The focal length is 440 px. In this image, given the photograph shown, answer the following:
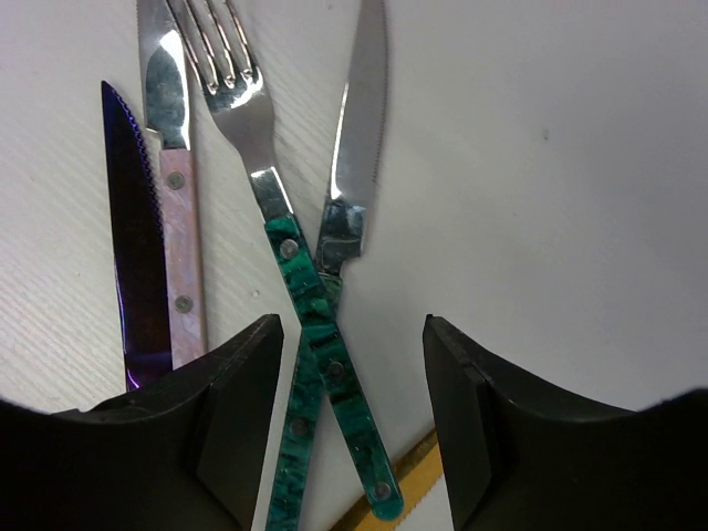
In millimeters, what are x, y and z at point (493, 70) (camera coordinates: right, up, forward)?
(56, 76, 169)

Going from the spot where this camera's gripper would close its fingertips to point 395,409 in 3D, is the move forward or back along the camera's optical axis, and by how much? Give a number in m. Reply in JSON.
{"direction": "forward", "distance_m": 0.019}

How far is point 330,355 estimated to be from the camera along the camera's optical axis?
153 mm

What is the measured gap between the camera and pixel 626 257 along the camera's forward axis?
0.561ft

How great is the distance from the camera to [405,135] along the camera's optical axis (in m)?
0.17

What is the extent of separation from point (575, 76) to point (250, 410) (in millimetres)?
171

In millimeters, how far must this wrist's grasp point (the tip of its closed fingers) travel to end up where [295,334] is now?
29

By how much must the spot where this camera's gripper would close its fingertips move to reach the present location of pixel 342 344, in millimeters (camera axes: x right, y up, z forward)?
(-3, -8, 5)

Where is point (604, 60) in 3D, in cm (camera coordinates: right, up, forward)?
(10.1, 8.1, 17.1)

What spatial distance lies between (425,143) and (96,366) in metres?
0.15

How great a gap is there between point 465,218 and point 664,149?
0.280ft

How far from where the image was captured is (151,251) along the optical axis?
163 mm

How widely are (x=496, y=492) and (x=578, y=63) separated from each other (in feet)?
0.55

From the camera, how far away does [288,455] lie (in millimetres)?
162

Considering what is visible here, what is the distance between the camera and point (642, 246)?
171 mm

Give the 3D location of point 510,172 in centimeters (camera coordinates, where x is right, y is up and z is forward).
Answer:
(6.3, 3.6, 17.0)

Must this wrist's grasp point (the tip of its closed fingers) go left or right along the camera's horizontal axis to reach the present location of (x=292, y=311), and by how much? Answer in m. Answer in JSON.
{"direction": "left", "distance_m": 0.022}

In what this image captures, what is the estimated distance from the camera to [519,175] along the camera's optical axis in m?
0.17

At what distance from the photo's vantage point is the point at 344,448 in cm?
16.7

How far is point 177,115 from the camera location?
16.3 cm

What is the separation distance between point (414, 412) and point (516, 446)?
112 millimetres

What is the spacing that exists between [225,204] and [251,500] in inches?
4.06
